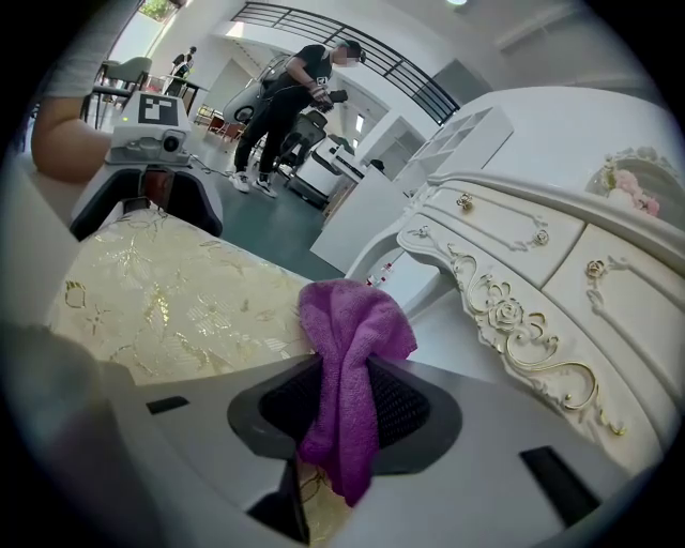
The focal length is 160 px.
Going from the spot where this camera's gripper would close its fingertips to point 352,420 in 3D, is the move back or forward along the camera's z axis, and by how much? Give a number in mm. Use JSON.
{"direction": "back", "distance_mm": 21}

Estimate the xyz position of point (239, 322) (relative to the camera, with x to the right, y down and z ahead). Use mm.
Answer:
(-72, 32, 96)

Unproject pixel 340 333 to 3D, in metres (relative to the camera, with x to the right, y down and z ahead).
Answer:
(-0.003, 0.042, 0.112)

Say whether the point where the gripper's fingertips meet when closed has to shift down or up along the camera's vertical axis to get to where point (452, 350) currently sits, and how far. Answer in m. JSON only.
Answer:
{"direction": "down", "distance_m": 0.227}

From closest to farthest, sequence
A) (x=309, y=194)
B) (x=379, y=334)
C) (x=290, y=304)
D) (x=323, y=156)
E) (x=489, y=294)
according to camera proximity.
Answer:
(x=379, y=334) → (x=290, y=304) → (x=489, y=294) → (x=323, y=156) → (x=309, y=194)

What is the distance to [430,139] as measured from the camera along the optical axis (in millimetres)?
1395

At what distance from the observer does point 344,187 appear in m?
2.157

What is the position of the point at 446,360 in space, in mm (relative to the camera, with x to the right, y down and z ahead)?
(374, 315, 500)

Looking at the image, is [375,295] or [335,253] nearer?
[375,295]

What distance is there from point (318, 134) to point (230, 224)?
1.974 metres

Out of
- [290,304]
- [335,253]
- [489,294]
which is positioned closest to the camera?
[290,304]

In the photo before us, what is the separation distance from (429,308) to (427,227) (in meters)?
0.487

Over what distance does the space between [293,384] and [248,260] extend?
0.124 meters

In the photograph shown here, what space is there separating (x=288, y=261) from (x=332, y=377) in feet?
3.107

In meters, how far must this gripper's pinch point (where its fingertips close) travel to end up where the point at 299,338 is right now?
0.032

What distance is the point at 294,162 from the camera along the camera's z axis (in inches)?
79.28

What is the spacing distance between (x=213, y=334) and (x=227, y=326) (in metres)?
0.011

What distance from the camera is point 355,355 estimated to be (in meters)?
0.102

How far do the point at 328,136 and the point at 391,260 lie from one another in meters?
2.068

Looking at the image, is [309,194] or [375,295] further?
[309,194]

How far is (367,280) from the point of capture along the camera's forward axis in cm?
127.6

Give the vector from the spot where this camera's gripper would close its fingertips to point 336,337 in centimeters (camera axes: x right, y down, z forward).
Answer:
(0.1, -0.8, 0.4)

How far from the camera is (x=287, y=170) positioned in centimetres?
229.8

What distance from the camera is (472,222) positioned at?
0.241 metres

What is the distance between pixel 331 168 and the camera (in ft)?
6.790

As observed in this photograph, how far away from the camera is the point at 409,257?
43.61 inches
